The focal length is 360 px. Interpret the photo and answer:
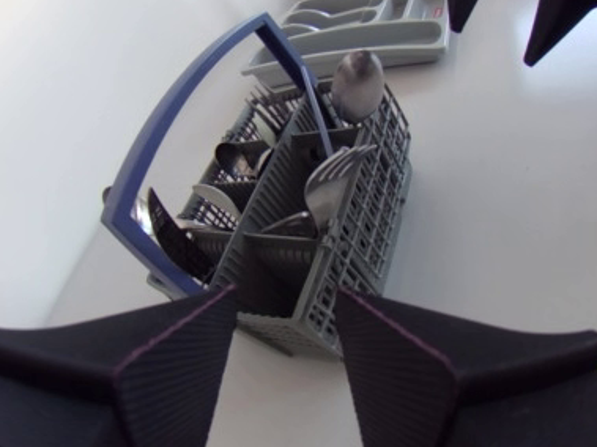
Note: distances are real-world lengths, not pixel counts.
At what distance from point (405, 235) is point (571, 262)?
0.155 m

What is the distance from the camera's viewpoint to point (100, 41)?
605mm

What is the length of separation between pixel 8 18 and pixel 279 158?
0.653 m

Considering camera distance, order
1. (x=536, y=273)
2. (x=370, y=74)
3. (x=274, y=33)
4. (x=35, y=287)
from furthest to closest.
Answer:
(x=35, y=287), (x=274, y=33), (x=536, y=273), (x=370, y=74)

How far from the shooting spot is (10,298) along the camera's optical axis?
50.8cm

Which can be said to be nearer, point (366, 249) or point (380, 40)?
point (366, 249)

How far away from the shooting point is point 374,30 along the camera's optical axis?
500mm

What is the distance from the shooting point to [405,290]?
292mm

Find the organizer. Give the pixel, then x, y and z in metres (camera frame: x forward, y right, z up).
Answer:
[366, 16], at (0.544, 0.123, 0.361)

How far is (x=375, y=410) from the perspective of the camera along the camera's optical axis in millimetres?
75

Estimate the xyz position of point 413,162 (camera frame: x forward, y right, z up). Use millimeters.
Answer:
(364, 123, 64)

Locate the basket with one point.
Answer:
[307,214]

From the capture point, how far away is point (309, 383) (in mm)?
283

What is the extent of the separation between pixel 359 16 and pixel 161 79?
47.1 centimetres

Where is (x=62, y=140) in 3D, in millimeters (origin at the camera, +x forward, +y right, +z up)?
(579, -465, 157)

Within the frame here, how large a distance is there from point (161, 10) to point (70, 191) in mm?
486

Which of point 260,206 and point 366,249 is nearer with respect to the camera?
point 366,249

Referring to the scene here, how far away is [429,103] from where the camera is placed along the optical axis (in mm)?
403

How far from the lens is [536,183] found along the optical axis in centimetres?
27.7
